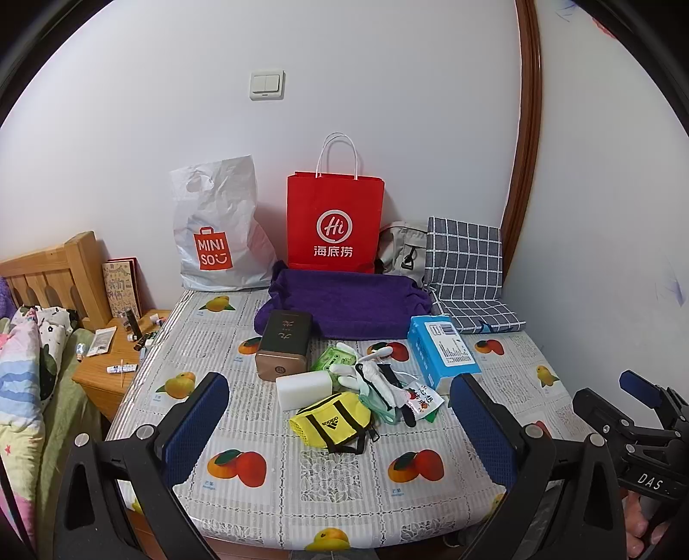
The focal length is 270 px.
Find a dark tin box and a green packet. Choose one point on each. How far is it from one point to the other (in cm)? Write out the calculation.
Dark tin box: pixel (284, 345), depth ≈ 41.0 cm
Green packet: pixel (336, 358), depth ≈ 44.6 cm
Offset in the image plane ≈ 8.6 cm
Depth offset = 44.6 - 41.0 = 3.6 cm
Total distance = sqrt(offset in the image plane^2 + depth offset^2) = sqrt(8.6^2 + 3.6^2) = 9.3 cm
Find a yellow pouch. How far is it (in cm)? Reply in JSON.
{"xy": [332, 420], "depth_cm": 35.2}
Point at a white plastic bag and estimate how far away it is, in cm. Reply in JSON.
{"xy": [215, 233], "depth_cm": 50.8}
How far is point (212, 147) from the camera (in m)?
0.57
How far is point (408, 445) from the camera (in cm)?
34.0
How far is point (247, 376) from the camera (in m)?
0.42
